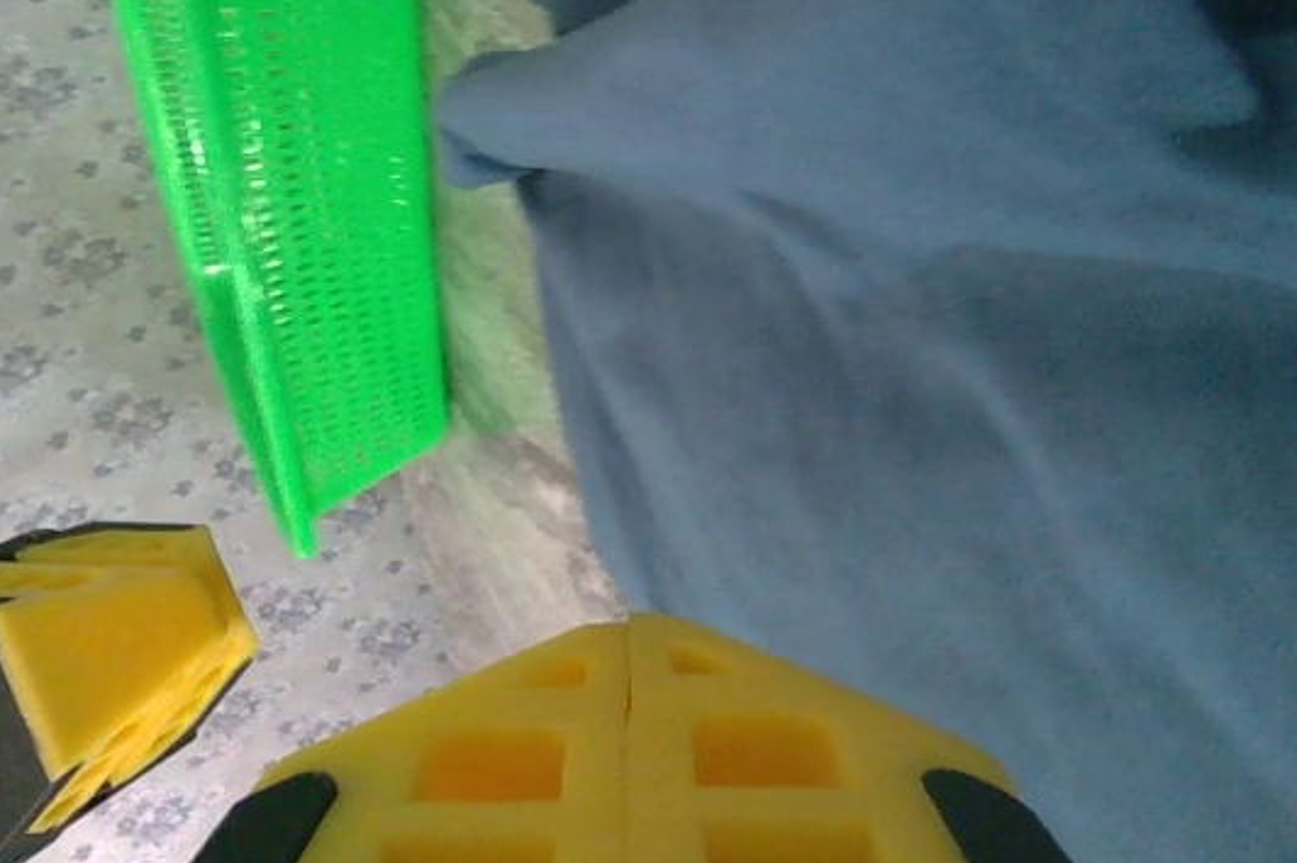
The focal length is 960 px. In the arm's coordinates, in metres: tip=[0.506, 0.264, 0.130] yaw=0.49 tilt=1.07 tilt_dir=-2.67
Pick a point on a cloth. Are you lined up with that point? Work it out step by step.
Cloth: at (981, 340)
Spot straight below the gripper: (1083, 467)
Offset right in the image ≈ -0.020 m
Offset up in the image ≈ 0.009 m
Image right, in the arm's axes = (cos(yaw), sin(yaw)) = (cos(0.49), sin(0.49)) = (0.882, 0.471)
Image up, in the arm's axes = (-sin(yaw), cos(yaw)) = (-0.471, 0.882)
Move = offset right * image right + offset up * image up = -0.020 * (0.882, 0.471) + 0.009 * (-0.471, 0.882) = (-0.022, -0.001) m
Goal = tip + move = (0.506, 0.264) + (-0.022, -0.001) = (0.484, 0.263) m
Length of the move = sqrt((-0.022)^2 + (-0.001)^2) = 0.022 m
Lined up (within 0.02 m)? 0.022 >= 0.02, so no
